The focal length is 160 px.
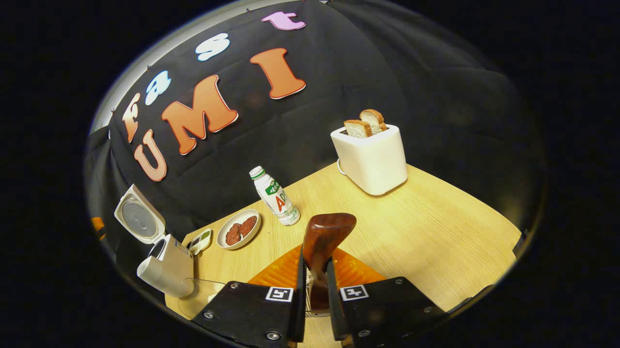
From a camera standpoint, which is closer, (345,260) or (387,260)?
(345,260)

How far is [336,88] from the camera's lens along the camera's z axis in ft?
1.871

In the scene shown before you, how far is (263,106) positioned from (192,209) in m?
0.749

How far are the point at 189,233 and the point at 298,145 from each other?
37.72 inches

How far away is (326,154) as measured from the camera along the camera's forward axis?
0.704m

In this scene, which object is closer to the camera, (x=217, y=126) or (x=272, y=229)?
(x=272, y=229)

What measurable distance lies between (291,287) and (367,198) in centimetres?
34.3

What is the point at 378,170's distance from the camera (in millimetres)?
313

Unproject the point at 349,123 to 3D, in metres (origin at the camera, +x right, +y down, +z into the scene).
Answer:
(0.093, -0.147, 0.347)

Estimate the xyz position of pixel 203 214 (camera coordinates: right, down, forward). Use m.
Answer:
(-0.631, 0.249, 0.736)

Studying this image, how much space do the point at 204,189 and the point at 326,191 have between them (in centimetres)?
63.5

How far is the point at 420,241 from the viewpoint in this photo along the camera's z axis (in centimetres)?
20.2

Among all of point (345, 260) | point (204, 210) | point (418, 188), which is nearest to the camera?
point (345, 260)

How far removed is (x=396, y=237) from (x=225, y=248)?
1.590 ft

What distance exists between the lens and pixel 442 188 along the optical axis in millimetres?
263

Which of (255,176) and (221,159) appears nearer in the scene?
(255,176)

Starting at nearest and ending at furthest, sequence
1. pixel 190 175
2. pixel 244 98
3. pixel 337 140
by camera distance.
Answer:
pixel 337 140 < pixel 244 98 < pixel 190 175

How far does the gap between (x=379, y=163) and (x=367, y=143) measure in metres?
0.055

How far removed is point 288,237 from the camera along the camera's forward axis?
0.379 m

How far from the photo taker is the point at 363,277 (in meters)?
0.080

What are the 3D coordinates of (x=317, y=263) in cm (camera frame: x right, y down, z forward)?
(0.5, 7.3, 10.0)

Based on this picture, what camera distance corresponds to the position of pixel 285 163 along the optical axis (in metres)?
0.691

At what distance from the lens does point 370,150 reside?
0.290 m
